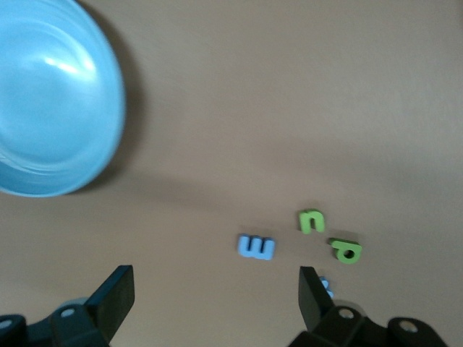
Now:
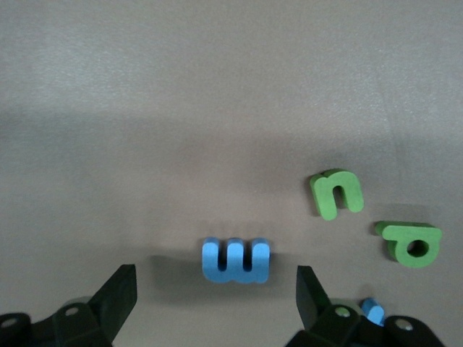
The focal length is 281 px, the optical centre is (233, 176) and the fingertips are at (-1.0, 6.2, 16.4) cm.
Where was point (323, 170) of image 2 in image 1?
[305, 208]
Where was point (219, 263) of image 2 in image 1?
[247, 247]
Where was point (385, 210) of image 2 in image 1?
[335, 232]
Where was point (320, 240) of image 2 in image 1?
[300, 243]
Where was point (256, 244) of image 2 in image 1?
[267, 240]
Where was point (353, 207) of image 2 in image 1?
[319, 229]
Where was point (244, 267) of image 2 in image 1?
[260, 250]
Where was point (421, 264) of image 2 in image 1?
[350, 262]
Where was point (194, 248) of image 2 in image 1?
[235, 237]
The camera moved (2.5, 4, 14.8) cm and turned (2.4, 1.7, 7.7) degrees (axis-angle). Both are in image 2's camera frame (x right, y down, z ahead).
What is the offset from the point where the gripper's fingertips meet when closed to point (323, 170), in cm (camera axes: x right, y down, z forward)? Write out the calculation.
Match in image 1: (305, 208)
Lens distortion: small
Without the rotation = (305, 208) rotated by (-2.4, -1.7, -7.7) degrees = (301, 210)
Parallax in y = 210 - 170 = 40 px
Pixels from centre = 210 - 176 = 34 px
Depth = (focal length * move down - pixels from centre * move ahead) / parallax = (281 * 4 - 34 * 14.8) / 40 = (1124 - 503.2) / 40 = 620.8 / 40 = 15.5 cm
Right of the camera = (x - centre x) * depth / focal length = (323 - 233) * 15.5 / 281 = 5.0 cm
Down from the camera = (y - centre y) * depth / focal length = (170 - 176) * 15.5 / 281 = -0.3 cm
Offset = (right, down, depth) - fingertips = (5.0, -0.3, 15.5) - (-1.0, 6.2, 16.4) = (6.0, -6.5, -0.9) cm
Would closing now pinch that exact spot? no
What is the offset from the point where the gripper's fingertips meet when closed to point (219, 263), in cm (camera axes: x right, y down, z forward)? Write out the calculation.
Match in image 1: (247, 247)
Lens distortion: small
Without the rotation = (247, 247) rotated by (-2.4, -1.7, -7.7) degrees = (249, 258)
Parallax in x = 249 - 219 = 30 px
Pixels from centre = 249 - 233 = 16 px
Depth = (focal length * move right - pixels from centre * move ahead) / parallax = (281 * 2.5 - 16 * 14.8) / 30 = (702.5 - 236.8) / 30 = 465.7 / 30 = 15.5 cm
Right of the camera = (x - centre x) * depth / focal length = (219 - 233) * 15.5 / 281 = -0.8 cm
Down from the camera = (y - centre y) * depth / focal length = (263 - 176) * 15.5 / 281 = 4.8 cm
Offset = (right, down, depth) - fingertips = (-0.8, 4.8, 15.5) - (-1.0, 6.2, 16.4) = (0.2, -1.4, -0.9) cm
Would closing now pinch that exact spot? maybe
